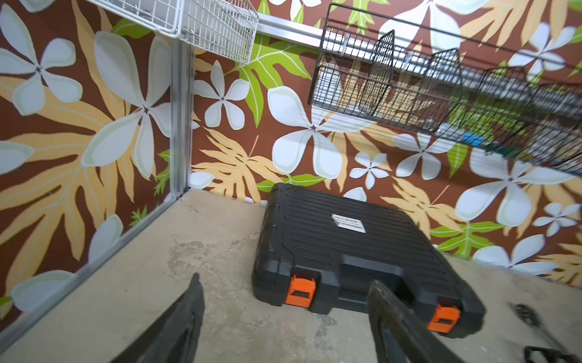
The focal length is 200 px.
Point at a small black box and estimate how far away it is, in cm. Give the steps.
Pixel: (326, 247)
Edge pixels: (258, 240), (459, 277)
Span in pixels = √((459 − 258)² + (277 − 240)²) = 204 px
Real span ≈ 35.0 cm
Depth = focal length × real span ÷ span in pixels = 200 × 35.0 ÷ 204 = 34.3 cm
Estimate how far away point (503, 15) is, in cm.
38.7
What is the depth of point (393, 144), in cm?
49.8
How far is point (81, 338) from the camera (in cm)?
23.2
